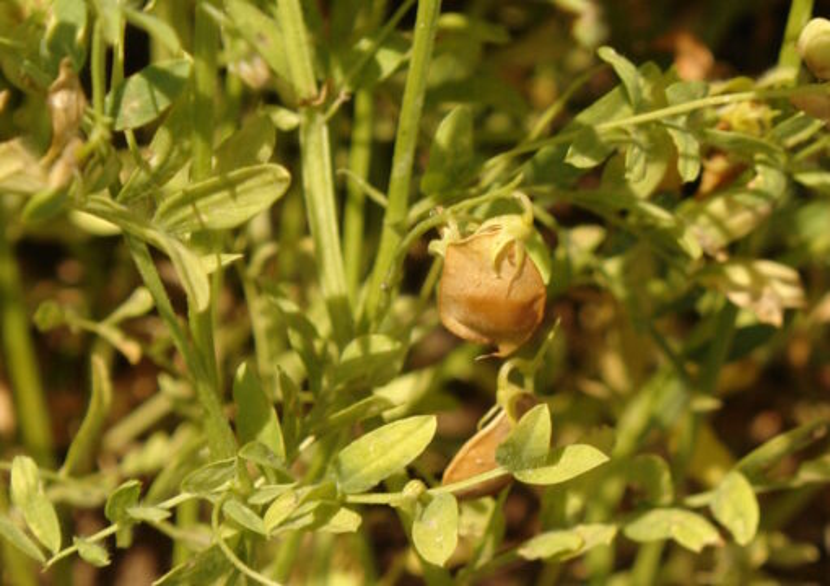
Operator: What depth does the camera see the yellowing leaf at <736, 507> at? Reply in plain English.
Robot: Estimated at 23.1 cm.
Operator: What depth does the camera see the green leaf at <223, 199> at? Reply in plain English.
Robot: Estimated at 20.1 cm.
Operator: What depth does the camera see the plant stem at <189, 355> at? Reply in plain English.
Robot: Estimated at 20.7 cm.
